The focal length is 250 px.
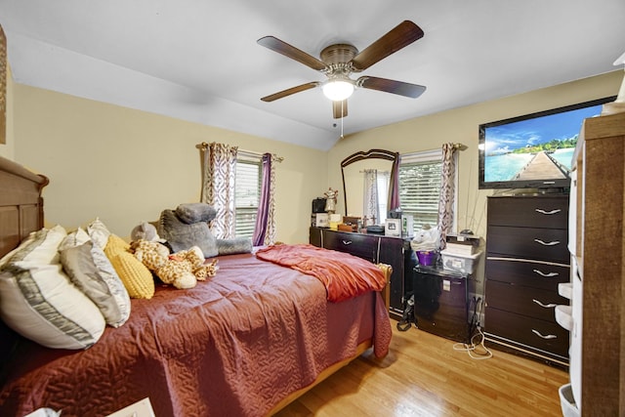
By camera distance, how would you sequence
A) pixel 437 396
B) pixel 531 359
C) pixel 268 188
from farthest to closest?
pixel 268 188 → pixel 531 359 → pixel 437 396

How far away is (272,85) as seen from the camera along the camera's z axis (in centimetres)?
254

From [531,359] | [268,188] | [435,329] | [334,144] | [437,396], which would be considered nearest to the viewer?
[437,396]

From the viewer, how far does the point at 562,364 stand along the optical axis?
2055 mm

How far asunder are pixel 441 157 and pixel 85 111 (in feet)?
12.5

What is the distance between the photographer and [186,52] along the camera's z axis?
198 cm

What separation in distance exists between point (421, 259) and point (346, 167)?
1993 millimetres

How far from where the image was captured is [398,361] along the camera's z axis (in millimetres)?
2160

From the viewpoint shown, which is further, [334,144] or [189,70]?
[334,144]

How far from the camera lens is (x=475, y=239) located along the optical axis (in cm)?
271

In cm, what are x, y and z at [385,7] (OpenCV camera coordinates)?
(44, -121, 151)

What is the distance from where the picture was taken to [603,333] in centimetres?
47

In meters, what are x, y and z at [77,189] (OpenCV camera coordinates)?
(-2.16, -0.17, 2.32)

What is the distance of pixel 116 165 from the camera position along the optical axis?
8.25 ft

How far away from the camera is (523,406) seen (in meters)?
1.69

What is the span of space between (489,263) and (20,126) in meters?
4.29

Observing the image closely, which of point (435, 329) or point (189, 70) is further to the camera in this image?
point (435, 329)

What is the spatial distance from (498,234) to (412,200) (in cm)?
128

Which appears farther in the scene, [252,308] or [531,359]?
[531,359]

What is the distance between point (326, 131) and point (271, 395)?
359cm

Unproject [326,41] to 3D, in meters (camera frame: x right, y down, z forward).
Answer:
(0.10, -1.21, 1.83)

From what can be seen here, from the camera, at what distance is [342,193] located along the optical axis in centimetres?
435

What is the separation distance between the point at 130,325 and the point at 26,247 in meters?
0.53
